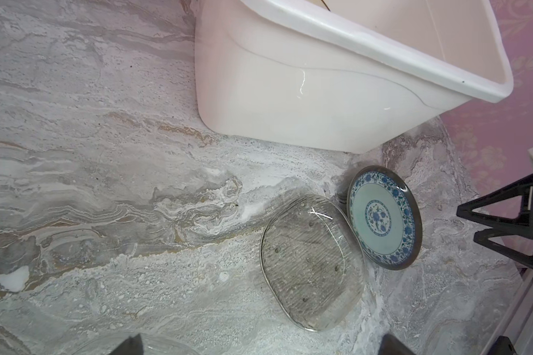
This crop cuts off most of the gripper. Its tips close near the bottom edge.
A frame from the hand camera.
Advance the TCP 210 mm along its approach direction: would it remain short of the teal patterned plate @ x=383, y=221? -> yep
How far away from the viewer does the plastic bin @ x=291, y=95 sit? Tell me briefly. -> 234 mm from the camera.
As viewed from the wrist camera, by how much is the plastic bin @ x=291, y=95 above or below the gripper's line? Answer in a sentence. -> That's 74 mm up, gripper frame.
What side-to-side motion aligns the claw with the plastic bin @ x=291, y=95? Tell me briefly. -> From here, 30 mm right.
How far across, left or right, is the teal patterned plate @ x=383, y=221 from the jaws? Answer in a sentence. -> I'd say 193 mm right.
